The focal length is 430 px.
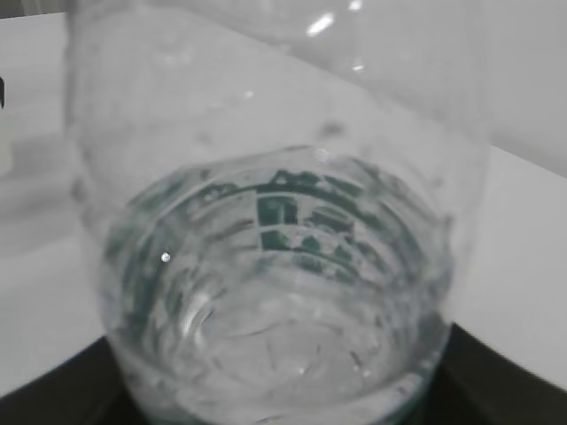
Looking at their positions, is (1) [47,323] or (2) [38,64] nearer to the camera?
(1) [47,323]

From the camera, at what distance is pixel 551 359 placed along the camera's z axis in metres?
0.23

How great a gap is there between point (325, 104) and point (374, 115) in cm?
4.5

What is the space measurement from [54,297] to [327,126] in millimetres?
247

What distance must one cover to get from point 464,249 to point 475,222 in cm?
3.4

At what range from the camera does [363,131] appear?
0.38 metres

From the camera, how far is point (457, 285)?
0.887 ft

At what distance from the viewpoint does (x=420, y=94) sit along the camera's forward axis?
388 mm

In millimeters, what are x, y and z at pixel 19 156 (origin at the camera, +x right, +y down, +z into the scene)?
(-226, -34, 373)

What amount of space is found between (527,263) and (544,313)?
0.04 metres

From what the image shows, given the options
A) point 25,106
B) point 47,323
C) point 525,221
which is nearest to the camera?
point 47,323

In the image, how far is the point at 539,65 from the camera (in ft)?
1.20

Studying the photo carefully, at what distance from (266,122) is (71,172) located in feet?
0.55

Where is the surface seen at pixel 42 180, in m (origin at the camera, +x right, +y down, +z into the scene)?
(-0.191, -0.013, 0.345)

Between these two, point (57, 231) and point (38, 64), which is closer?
point (57, 231)

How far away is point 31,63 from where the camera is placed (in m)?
0.55

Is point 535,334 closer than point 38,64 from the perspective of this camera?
Yes

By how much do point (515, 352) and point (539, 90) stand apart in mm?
246

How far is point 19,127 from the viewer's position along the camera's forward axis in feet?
1.36

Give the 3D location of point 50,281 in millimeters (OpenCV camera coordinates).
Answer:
(-138, 50, 259)

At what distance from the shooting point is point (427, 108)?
388 millimetres

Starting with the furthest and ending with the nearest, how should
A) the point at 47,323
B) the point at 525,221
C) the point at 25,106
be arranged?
the point at 25,106 → the point at 525,221 → the point at 47,323

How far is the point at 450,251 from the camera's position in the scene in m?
0.29
